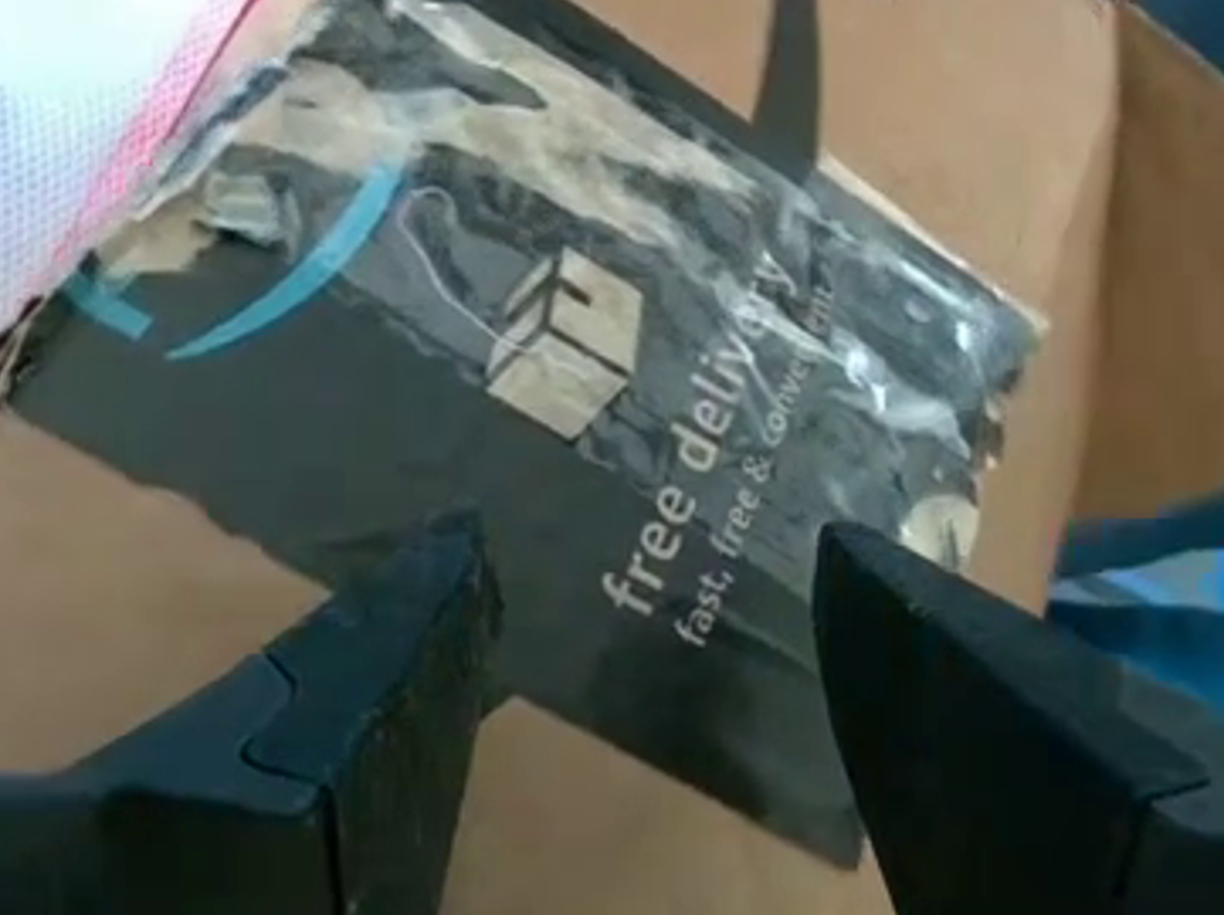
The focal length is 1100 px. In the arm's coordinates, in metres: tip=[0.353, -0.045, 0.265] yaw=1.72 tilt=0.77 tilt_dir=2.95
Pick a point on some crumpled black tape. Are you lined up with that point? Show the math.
Crumpled black tape: pixel (574, 438)
Spot straight below the gripper: (588, 584)
Gap right in the picture ≈ -0.001 m
Gap up in the picture ≈ 0.015 m
Picture right, in the arm's axes = (cos(yaw), sin(yaw)) = (cos(1.72), sin(1.72)) = (-0.149, 0.989)
Picture up, in the arm's axes = (-sin(yaw), cos(yaw)) = (-0.989, -0.149)
Move = gap right × picture right + gap up × picture up = -0.001 × (-0.149, 0.989) + 0.015 × (-0.989, -0.149) = (-0.015, -0.003) m
New position = tip + move = (0.353, -0.045) + (-0.015, -0.003) = (0.338, -0.048) m
Length of the move = √((-0.015)² + (-0.003)²) = 0.015 m
Lined up (within 0.02 m)? 0.015 < 0.02, so yes
